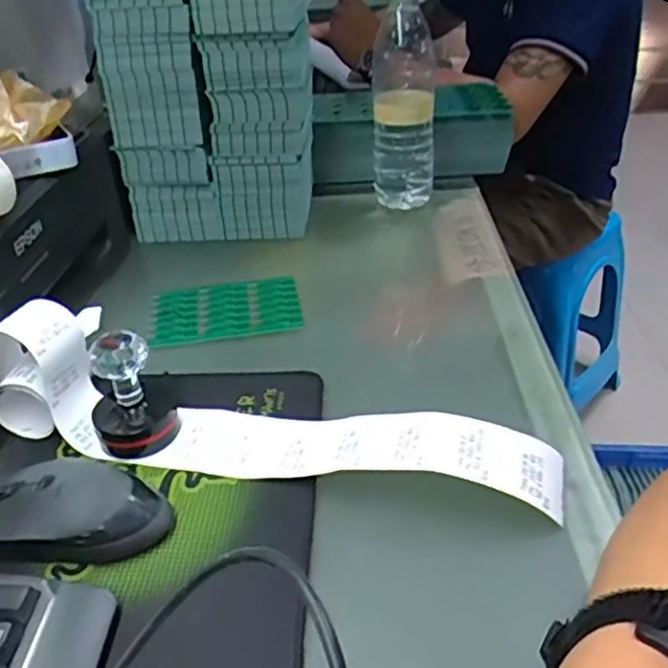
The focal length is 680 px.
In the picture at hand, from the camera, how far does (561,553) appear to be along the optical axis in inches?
14.14

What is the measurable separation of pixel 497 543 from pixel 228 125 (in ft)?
1.50

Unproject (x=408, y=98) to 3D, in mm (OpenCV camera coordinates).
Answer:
(76, -241, 693)

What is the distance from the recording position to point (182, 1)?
583 millimetres

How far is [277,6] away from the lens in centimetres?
58.1

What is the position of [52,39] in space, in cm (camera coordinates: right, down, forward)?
(-65.8, -68.7, 156.4)

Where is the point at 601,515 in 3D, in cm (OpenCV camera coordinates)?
(15.1, 10.2, 38.6)

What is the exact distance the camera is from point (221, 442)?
1.446 feet

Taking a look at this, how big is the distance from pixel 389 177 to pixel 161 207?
24.7 centimetres

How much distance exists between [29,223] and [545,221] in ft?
2.83

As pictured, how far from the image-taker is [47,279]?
52.9cm

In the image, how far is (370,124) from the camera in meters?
0.74

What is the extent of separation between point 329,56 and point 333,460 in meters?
0.89

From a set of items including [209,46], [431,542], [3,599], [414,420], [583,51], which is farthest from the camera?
[583,51]

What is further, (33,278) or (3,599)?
(33,278)

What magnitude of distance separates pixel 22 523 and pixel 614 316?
139.0cm

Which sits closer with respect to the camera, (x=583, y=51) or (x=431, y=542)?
(x=431, y=542)

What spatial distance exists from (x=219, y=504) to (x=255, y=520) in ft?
0.08

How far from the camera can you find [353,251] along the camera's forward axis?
2.549 feet

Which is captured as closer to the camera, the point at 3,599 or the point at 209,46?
the point at 3,599

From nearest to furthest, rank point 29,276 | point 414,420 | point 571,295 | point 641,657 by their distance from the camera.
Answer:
point 641,657
point 414,420
point 29,276
point 571,295

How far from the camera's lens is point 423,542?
35.9cm

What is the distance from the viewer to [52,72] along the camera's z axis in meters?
1.62
